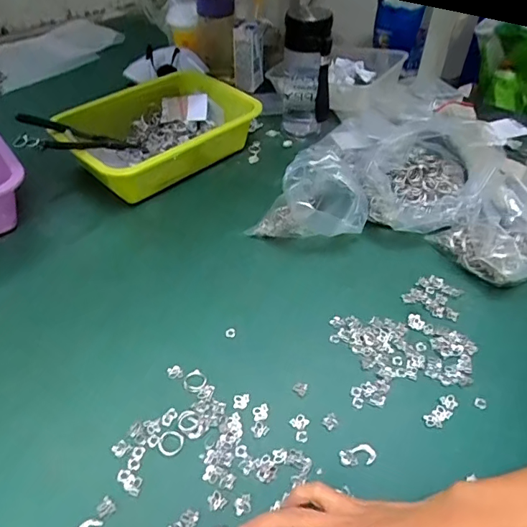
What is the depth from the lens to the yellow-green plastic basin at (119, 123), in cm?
68.6
